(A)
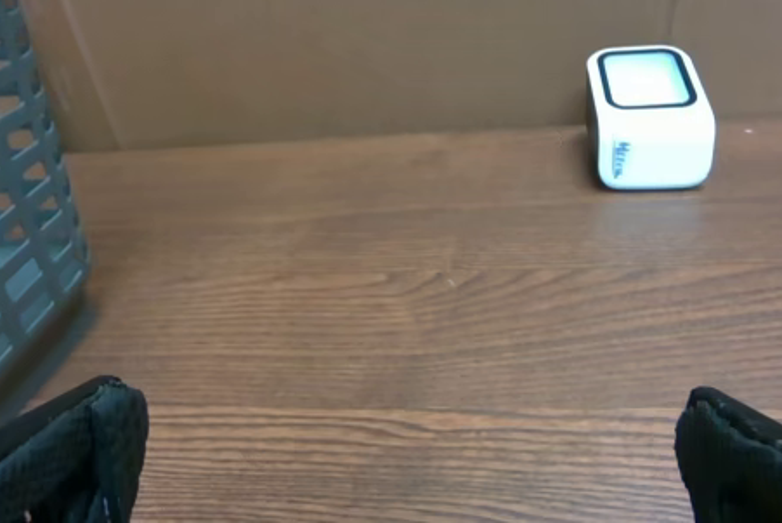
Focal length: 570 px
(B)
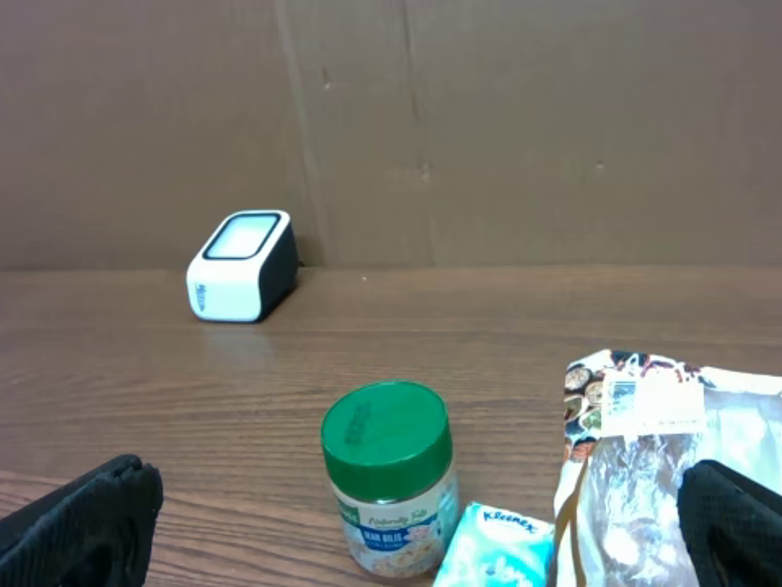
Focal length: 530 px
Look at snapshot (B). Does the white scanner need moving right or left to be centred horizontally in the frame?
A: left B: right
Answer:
B
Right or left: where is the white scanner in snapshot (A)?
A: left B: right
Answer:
B
